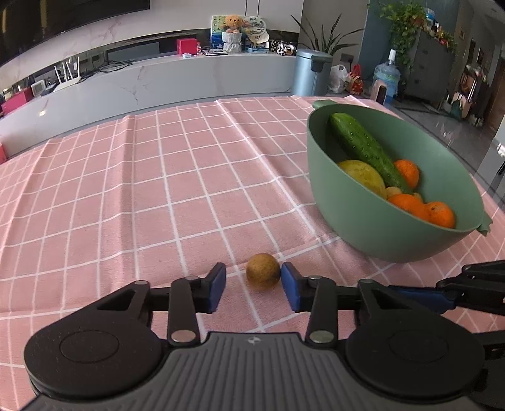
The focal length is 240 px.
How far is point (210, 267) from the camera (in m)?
0.179
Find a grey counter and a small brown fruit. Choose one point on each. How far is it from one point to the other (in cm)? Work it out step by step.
Grey counter: pixel (158, 79), depth ≈ 123.2 cm
Small brown fruit: pixel (263, 275), depth ≈ 15.9 cm
Gap across the image ≈ 106.9 cm
Depth gap = 123.2 − 15.9 = 107.3 cm
Straight-line distance = √(gap across the image² + depth gap²) = √(106.9² + 107.3²) = 151.5 cm
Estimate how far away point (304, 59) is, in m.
1.224
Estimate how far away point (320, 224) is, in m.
0.214
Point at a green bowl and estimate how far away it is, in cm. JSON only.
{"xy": [363, 218], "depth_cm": 15.0}
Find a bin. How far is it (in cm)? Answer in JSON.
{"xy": [312, 71], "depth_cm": 125.1}
